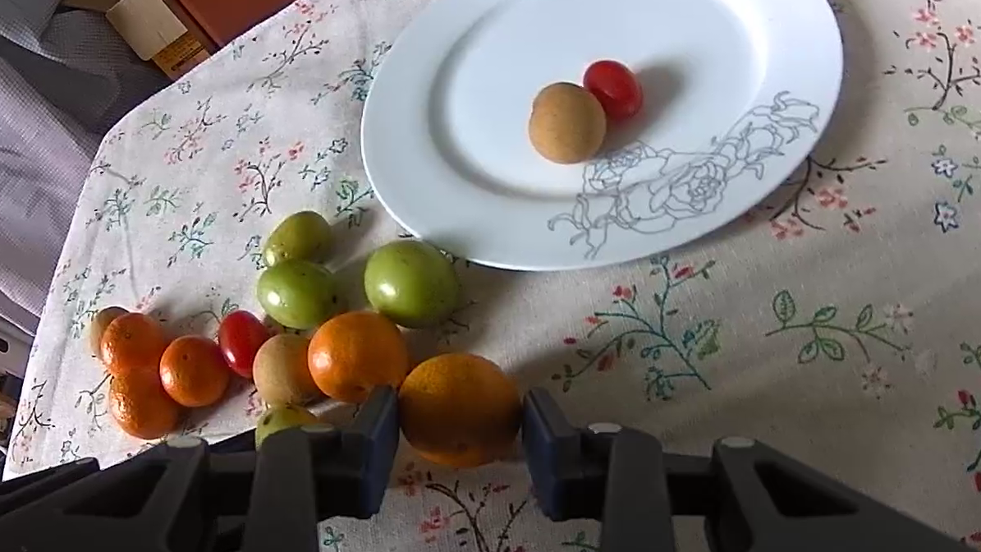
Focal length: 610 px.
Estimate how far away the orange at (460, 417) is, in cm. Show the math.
True size ~ 2.8 cm
Opposite edges: (460, 353), (460, 468)
Apparent size = 468 - 353 = 115 px
Depth = focal length * true size / apparent size = 610 * 2.8 / 115 = 14.9 cm
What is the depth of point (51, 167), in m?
0.530
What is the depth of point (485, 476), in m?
0.174
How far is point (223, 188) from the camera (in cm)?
32.3
